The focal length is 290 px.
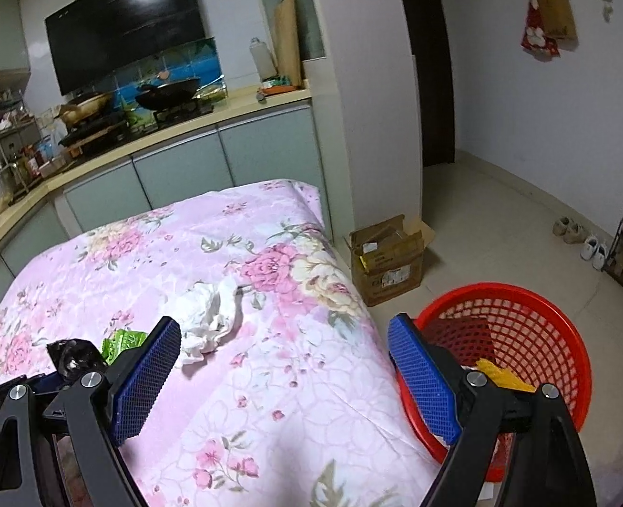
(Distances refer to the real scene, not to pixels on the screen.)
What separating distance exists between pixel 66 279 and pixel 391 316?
102.2 centimetres

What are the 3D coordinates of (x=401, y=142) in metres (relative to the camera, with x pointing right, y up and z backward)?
(0.330, 0.392, -0.968)

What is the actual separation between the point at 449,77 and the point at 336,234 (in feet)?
5.213

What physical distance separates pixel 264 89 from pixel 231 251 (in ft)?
3.207

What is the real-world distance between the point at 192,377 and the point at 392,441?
0.562ft

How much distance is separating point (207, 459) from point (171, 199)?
109.6 cm

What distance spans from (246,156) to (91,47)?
106.9 centimetres

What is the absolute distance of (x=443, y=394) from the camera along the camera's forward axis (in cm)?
7.1

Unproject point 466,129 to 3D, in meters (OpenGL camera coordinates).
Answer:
(1.238, 0.944, -1.925)

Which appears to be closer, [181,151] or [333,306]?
[333,306]

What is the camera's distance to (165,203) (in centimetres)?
107.0

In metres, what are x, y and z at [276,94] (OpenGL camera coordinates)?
(-0.129, 0.637, -1.053)

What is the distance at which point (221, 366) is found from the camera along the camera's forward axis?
23.2 centimetres

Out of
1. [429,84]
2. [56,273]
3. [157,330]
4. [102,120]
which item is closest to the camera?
[157,330]

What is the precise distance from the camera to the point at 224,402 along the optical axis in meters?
0.203

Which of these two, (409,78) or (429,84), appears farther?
(429,84)

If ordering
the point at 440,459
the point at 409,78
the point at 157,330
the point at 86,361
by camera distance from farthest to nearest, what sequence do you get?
the point at 409,78
the point at 86,361
the point at 440,459
the point at 157,330

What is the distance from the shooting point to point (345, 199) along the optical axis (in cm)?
110.8

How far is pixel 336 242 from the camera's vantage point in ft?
4.685

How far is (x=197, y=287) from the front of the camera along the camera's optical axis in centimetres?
28.3

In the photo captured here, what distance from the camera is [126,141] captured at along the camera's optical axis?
3.181 ft

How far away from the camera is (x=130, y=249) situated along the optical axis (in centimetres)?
41.5

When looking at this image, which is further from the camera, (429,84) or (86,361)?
(429,84)
